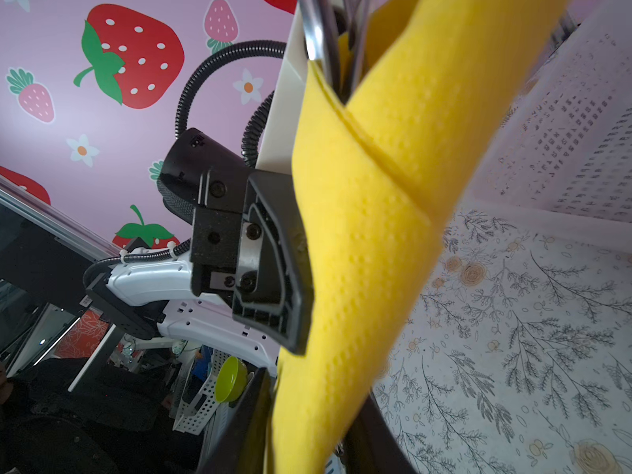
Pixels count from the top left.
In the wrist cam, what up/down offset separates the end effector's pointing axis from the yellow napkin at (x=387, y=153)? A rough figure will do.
8 centimetres up
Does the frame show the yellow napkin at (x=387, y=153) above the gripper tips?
yes
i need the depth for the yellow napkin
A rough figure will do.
5 centimetres
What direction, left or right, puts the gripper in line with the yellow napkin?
right
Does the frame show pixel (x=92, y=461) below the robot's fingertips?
yes
